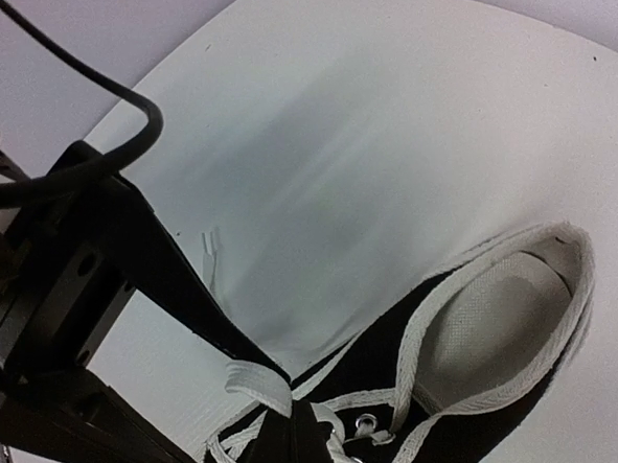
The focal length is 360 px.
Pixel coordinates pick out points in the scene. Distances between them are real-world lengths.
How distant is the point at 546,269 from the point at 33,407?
198 mm

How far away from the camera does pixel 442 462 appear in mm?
99

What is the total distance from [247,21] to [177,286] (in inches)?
18.65

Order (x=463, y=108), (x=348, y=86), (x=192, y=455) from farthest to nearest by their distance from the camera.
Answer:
(x=348, y=86), (x=463, y=108), (x=192, y=455)

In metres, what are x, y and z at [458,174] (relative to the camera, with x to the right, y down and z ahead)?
(0.098, -0.037, 0.219)

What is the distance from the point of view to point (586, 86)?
8.16 inches

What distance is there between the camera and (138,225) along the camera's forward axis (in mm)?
92

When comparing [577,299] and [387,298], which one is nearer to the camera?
[577,299]

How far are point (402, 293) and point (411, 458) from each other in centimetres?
10.8

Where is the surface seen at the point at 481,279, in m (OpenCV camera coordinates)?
(0.076, 0.021, 0.145)

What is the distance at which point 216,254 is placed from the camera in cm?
26.2

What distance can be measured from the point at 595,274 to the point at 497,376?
0.092 metres

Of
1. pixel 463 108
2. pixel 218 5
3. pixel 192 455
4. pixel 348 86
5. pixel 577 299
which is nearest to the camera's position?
pixel 577 299

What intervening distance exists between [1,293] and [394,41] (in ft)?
1.145

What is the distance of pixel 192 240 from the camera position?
279mm

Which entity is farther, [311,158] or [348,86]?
[348,86]

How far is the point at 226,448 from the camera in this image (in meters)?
0.148

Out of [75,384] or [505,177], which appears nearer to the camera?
[75,384]

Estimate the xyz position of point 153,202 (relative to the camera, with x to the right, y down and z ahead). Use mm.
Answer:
(-150, -28, 324)

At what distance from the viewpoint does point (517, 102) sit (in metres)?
0.225

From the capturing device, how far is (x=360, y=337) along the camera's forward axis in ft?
0.476

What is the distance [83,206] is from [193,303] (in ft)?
0.140

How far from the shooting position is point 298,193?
0.854 ft
